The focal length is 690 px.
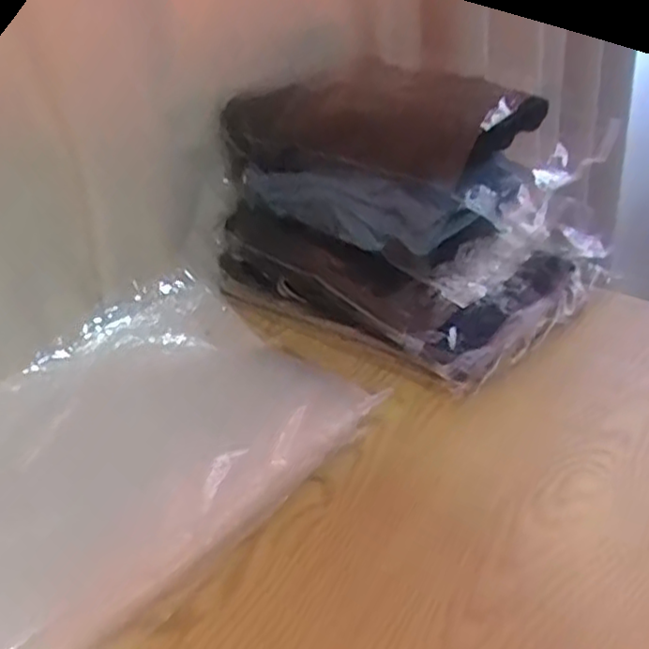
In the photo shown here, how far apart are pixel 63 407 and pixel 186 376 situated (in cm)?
11.5

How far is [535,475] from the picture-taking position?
21.44 inches

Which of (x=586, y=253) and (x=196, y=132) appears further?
(x=196, y=132)

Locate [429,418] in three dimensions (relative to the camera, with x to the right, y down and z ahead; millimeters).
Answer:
(92, 83, 612)

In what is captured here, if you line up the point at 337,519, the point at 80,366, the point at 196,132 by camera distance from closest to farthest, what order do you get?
1. the point at 337,519
2. the point at 80,366
3. the point at 196,132

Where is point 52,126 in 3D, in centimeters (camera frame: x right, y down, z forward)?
(-25.3, -18.5, 64.6)

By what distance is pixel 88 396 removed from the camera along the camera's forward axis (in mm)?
647

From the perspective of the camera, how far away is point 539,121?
66.2 centimetres

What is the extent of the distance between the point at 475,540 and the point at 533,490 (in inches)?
2.84

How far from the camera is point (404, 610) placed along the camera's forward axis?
45.4cm

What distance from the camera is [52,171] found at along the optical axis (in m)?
0.66

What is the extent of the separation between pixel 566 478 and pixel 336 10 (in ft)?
2.41

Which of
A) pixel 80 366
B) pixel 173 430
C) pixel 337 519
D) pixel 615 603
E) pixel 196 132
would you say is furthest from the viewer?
pixel 196 132

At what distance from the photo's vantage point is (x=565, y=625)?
0.45 metres

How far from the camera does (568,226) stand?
2.433 feet

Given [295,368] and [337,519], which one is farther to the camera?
[295,368]

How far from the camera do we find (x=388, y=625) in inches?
17.65

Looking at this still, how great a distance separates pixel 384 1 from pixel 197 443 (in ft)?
2.07

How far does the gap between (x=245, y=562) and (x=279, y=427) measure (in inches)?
4.34

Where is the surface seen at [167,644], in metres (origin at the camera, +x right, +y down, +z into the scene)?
(-0.102, 0.209, 0.452)

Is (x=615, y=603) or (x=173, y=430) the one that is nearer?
(x=615, y=603)

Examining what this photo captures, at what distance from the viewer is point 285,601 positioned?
471 mm

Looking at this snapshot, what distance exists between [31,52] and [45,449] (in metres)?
0.35
